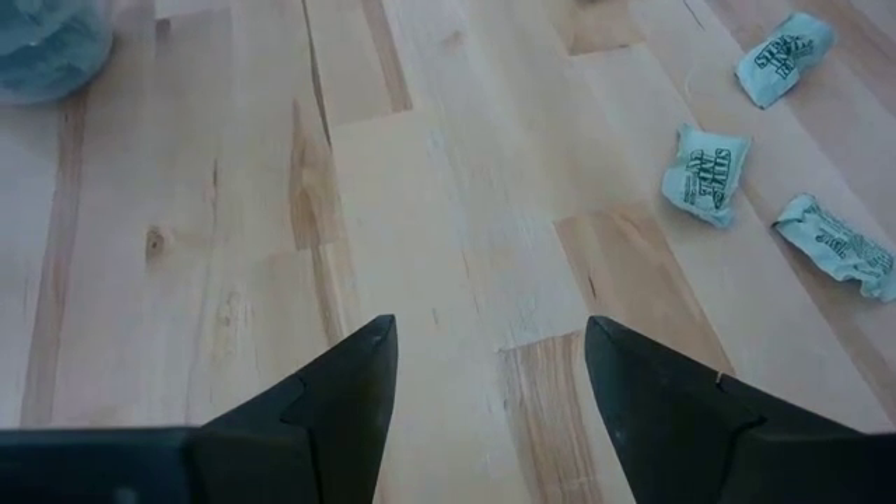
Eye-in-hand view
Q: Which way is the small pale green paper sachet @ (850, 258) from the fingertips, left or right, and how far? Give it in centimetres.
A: right: 14.6
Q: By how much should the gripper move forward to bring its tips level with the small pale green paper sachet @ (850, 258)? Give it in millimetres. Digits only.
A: 70
